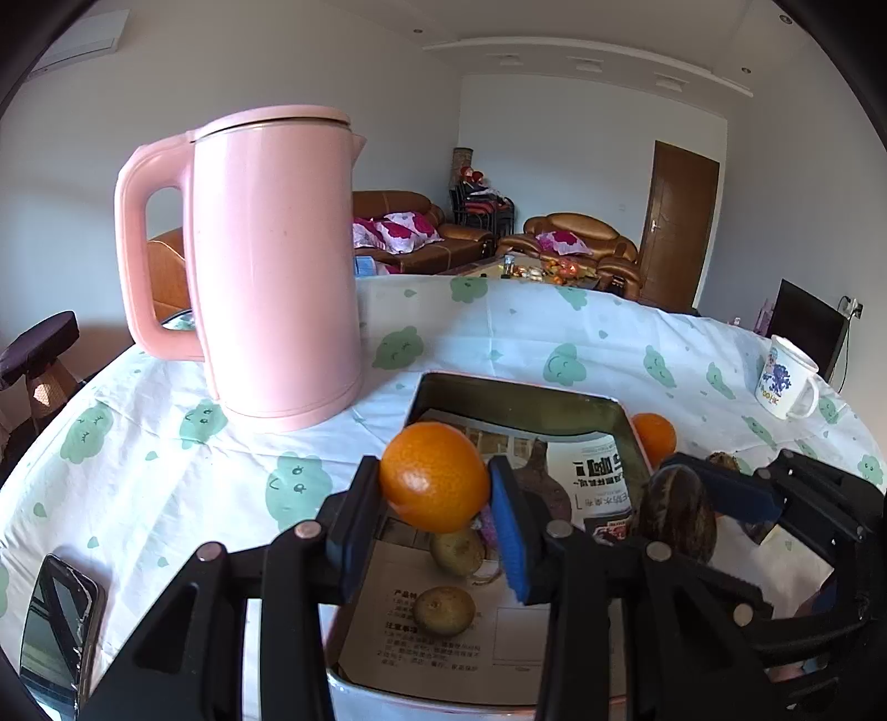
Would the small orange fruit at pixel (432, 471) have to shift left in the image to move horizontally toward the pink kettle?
Yes.
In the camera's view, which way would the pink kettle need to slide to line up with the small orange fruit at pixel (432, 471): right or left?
Right.
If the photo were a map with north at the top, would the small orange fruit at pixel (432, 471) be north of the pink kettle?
No.
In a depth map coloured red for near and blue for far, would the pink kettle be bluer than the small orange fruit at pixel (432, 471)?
Yes.
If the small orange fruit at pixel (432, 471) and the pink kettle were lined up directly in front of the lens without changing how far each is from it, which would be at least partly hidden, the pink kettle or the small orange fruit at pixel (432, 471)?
The pink kettle.
